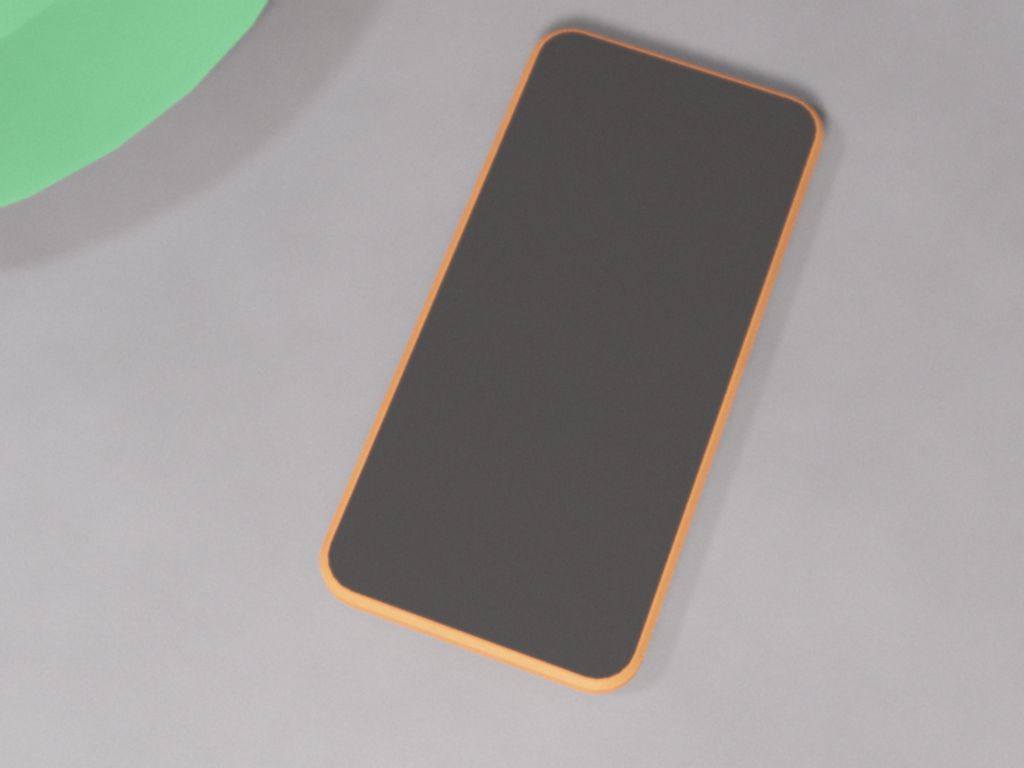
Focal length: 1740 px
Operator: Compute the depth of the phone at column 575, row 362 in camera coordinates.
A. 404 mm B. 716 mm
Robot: A
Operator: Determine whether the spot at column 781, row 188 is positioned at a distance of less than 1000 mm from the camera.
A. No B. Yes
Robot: B
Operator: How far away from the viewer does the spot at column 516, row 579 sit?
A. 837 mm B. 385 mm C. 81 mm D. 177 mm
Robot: B
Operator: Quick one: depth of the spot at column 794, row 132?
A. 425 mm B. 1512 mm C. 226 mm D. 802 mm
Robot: A
